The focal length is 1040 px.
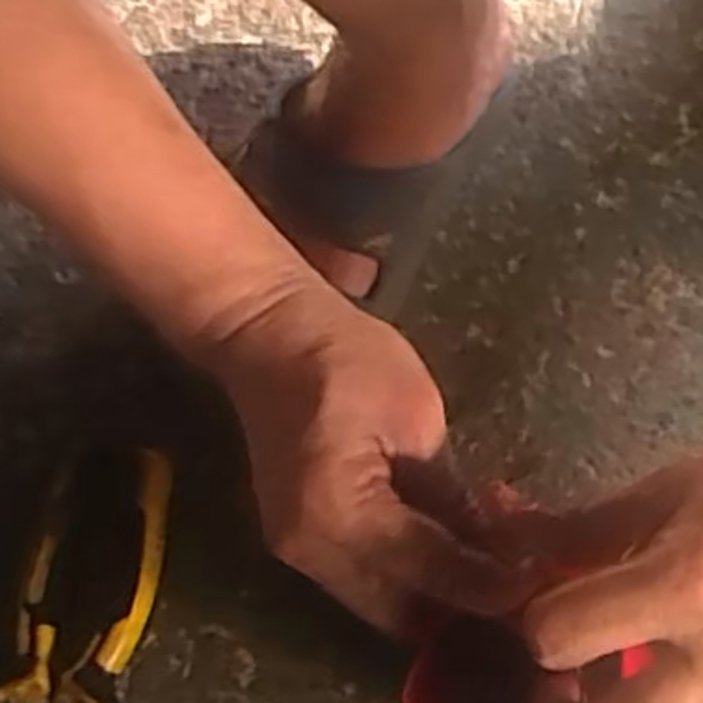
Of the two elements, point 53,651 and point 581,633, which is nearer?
point 581,633

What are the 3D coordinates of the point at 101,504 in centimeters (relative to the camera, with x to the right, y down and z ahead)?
(-12.5, 8.1, 55.7)

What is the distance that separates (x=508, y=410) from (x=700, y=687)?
0.858 feet

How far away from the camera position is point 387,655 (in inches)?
19.11

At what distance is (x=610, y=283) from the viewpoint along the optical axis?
1.821ft

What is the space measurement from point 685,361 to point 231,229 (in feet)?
0.85

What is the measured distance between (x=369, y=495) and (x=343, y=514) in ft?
0.04

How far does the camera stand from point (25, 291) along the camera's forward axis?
0.61m

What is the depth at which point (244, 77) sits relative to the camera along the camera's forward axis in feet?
2.16

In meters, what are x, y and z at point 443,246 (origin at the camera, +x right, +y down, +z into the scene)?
(0.052, -0.056, 0.579)

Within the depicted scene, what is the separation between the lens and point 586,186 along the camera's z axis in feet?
1.93

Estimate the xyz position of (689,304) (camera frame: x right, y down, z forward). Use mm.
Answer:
(181, -26, 541)

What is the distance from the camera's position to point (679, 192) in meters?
0.57

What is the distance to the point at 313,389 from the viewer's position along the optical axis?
0.36 meters

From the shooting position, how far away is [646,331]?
53.7 cm

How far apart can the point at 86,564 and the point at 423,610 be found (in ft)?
0.75

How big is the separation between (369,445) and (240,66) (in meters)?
0.37

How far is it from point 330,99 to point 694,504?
305 mm

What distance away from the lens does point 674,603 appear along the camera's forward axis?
0.915 ft
